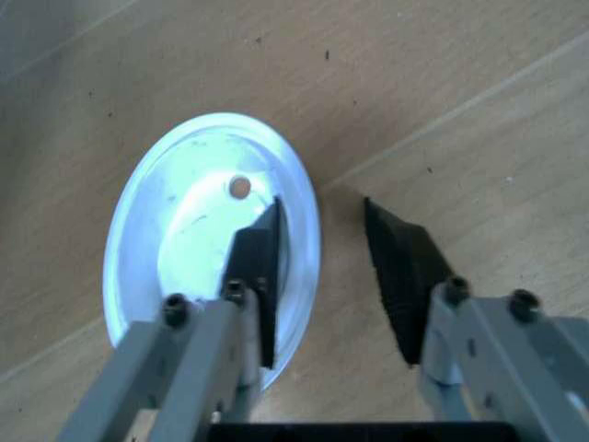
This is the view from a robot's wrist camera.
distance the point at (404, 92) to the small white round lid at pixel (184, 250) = 13 centimetres
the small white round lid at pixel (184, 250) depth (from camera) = 16 centimetres
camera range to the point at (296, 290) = 14 centimetres
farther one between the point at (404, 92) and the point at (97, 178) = the point at (97, 178)
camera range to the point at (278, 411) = 14 centimetres
